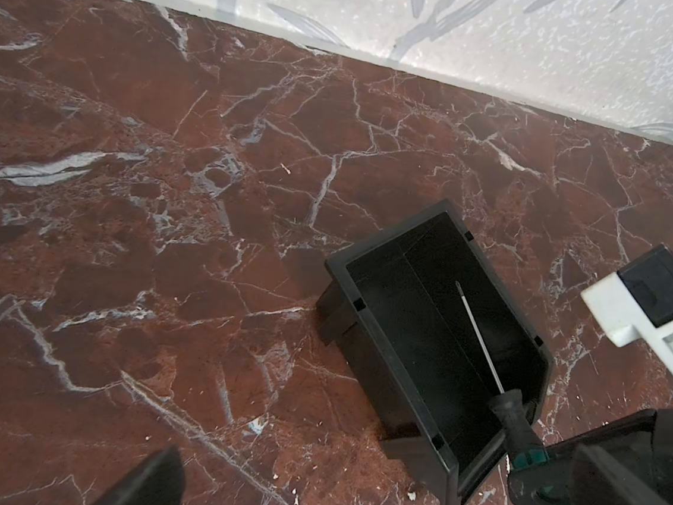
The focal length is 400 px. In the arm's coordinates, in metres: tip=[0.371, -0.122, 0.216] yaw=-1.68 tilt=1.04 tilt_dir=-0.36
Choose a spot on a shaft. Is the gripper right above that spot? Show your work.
Shaft: pixel (480, 340)
Going straight down, the gripper lands at: (249, 486)
Gap right in the image ≈ 0.170 m
Gap up in the image ≈ 0.099 m
Image right, in the arm's axes = (cos(yaw), sin(yaw)) = (cos(-1.68), sin(-1.68)) = (-0.109, -0.994)
Image up, in the arm's axes = (-sin(yaw), cos(yaw)) = (0.994, -0.109)
Move = gap right × image right + gap up × image up = 0.170 × (-0.109, -0.994) + 0.099 × (0.994, -0.109) = (0.080, -0.180) m
New position = tip + move = (0.371, -0.122) + (0.080, -0.180) = (0.451, -0.302) m
Distance to move = √(0.080² + (-0.180)²) = 0.197 m
Lined up (within 0.02 m)? 0.197 ≥ 0.02, so no
